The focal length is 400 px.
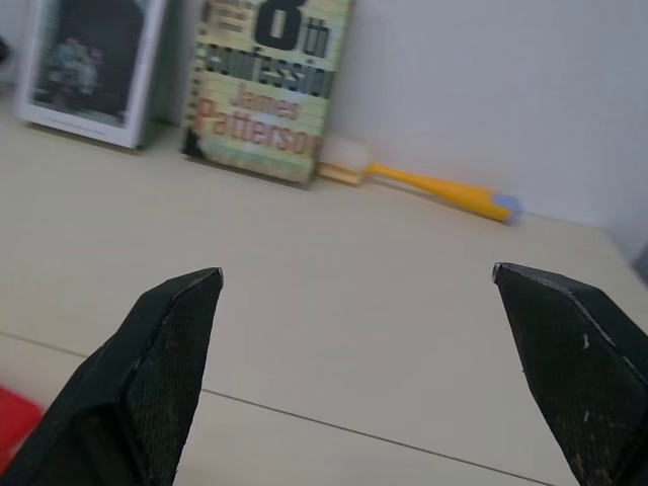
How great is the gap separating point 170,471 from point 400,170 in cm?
55.7

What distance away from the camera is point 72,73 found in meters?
0.496

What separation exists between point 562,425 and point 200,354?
0.246 ft

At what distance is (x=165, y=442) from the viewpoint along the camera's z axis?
0.225 feet

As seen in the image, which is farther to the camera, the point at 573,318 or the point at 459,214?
the point at 459,214

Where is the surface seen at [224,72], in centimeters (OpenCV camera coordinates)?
(-11.7, -21.0, 49.4)

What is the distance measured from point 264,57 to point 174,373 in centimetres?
48.6

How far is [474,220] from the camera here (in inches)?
20.87

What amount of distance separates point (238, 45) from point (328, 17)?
114 millimetres

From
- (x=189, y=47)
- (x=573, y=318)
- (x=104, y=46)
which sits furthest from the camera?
(x=189, y=47)

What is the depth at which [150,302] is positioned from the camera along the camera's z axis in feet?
0.246

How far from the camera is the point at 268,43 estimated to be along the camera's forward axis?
0.484m

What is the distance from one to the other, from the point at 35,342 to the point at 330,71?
1.349ft

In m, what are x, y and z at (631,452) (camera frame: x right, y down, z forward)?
(0.047, 0.032, 0.059)

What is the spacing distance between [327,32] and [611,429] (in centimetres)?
50.3

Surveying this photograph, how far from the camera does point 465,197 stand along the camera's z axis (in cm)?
54.3

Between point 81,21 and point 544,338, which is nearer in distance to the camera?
point 544,338

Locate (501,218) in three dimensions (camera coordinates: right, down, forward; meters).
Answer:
(0.248, -0.031, 0.536)

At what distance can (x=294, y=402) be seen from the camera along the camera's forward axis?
24.9cm

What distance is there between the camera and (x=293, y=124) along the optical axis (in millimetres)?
499

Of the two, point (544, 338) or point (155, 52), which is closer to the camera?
point (544, 338)

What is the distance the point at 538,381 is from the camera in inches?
3.29

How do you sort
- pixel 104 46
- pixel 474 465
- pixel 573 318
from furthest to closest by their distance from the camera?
pixel 104 46 → pixel 474 465 → pixel 573 318
